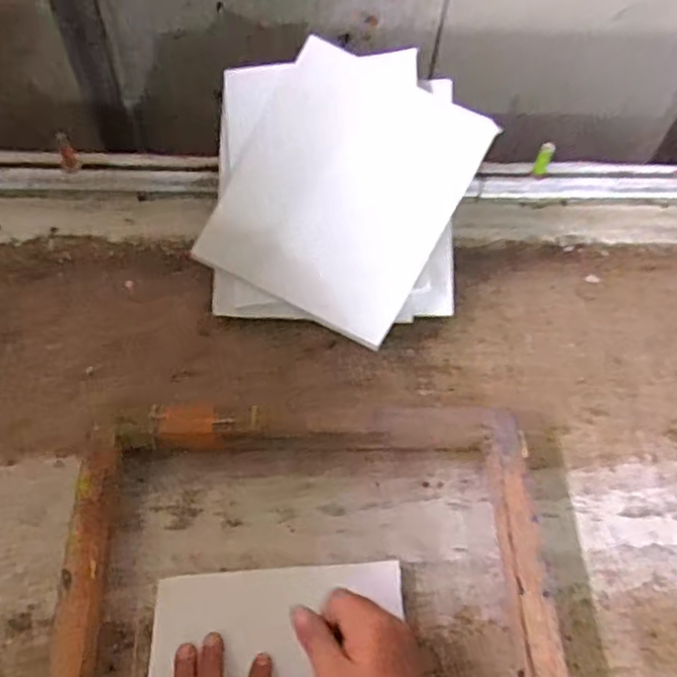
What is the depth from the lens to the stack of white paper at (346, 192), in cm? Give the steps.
Edges: (413, 48), (337, 332)
Actual span parallel to the image plane ≈ 32.0 cm
Span in the image = √((413 - 337)² + (332 - 48)²) = 294 px
Focal length ≈ 650 px
Depth = focal length · actual span / span in the image = 650 · 32.0 / 294 = 70.7 cm
